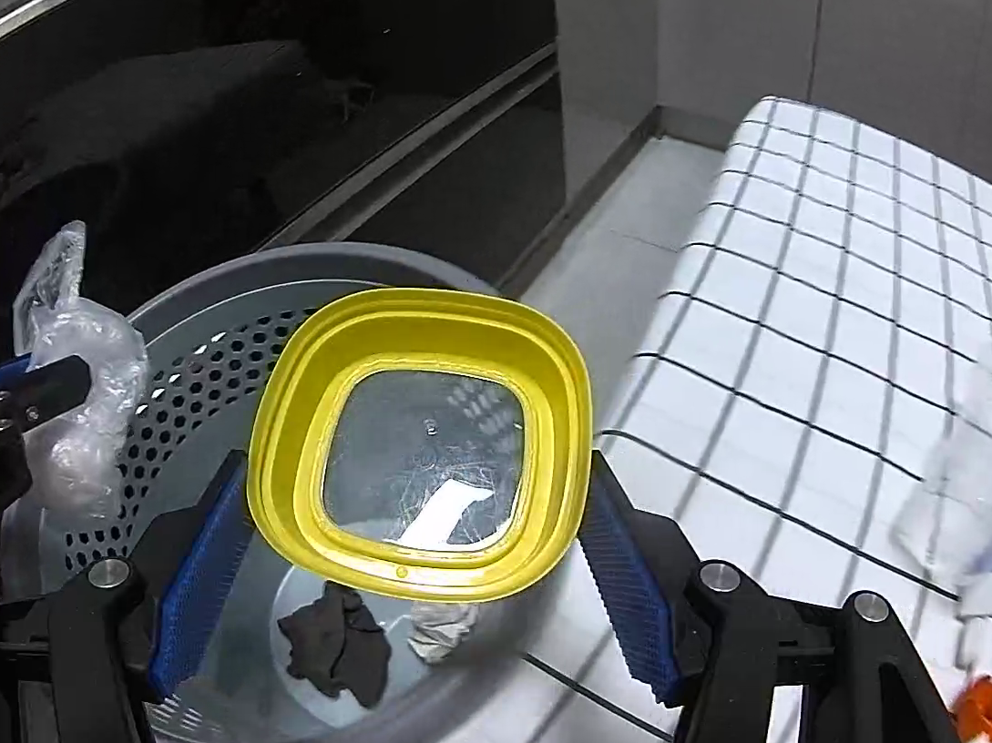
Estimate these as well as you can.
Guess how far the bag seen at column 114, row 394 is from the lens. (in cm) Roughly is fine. 18 centimeters
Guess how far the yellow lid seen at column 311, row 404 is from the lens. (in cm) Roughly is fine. 13 centimeters
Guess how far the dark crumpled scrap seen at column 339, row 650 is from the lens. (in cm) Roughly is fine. 35 centimeters
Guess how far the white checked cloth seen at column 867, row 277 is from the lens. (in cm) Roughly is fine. 24 centimeters
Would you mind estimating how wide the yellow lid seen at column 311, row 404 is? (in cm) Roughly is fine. 7 centimeters
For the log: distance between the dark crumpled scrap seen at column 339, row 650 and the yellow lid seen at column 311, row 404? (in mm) 308 millimeters
